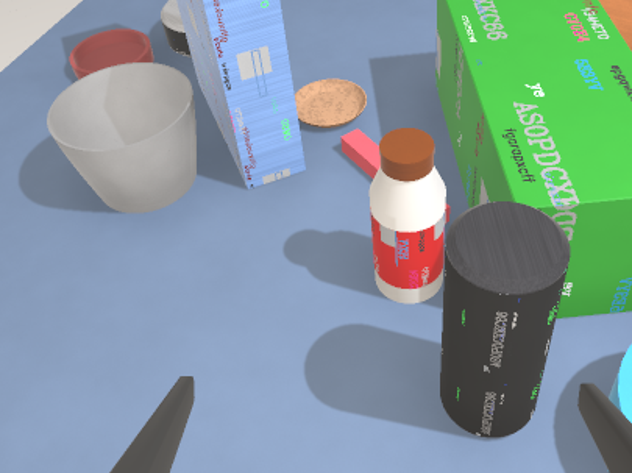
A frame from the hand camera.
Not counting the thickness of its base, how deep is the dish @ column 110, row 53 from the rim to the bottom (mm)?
12 mm

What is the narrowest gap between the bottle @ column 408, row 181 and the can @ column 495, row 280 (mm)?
48 mm

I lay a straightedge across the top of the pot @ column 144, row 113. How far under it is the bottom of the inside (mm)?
67 mm

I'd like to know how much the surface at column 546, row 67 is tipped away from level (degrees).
0 degrees

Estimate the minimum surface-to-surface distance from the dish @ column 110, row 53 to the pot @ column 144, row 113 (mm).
94 mm

